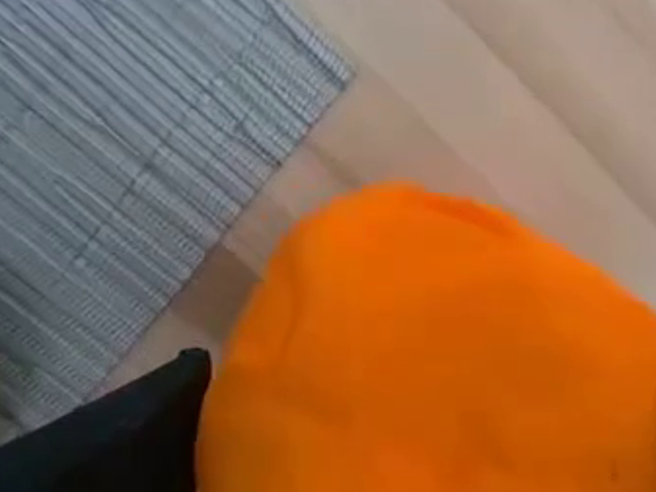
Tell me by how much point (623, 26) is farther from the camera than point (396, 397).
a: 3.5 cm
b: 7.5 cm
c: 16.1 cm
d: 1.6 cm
a
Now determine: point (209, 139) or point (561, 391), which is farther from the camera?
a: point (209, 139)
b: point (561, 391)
a
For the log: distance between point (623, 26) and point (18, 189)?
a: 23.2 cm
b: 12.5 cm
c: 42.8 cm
b
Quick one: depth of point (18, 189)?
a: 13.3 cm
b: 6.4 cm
a
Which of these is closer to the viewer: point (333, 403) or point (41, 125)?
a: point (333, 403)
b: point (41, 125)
a
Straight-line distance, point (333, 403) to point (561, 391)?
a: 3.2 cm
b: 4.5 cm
a
